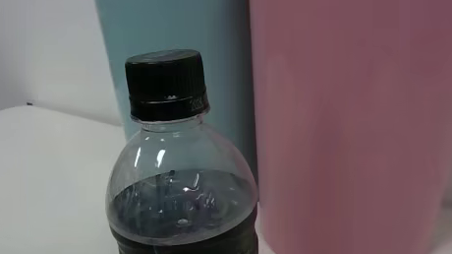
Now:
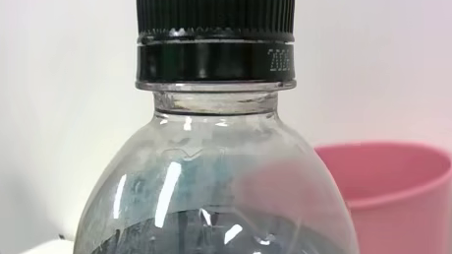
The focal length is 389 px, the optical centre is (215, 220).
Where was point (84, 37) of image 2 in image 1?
out of view
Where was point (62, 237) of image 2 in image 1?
[30, 104]
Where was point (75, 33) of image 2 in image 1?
out of view
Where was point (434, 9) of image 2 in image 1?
out of view
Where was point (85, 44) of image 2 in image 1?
out of view
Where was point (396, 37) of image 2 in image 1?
out of view
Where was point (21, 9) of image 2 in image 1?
out of view
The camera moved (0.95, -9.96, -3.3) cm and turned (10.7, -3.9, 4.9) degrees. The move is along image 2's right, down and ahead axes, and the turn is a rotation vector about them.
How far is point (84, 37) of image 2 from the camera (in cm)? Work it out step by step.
Same point in image 1: out of view, so can't triangulate
Depth by eye: about 57.8 cm
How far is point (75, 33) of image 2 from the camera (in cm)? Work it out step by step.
Same point in image 1: out of view, so can't triangulate
Depth by eye: about 58.8 cm
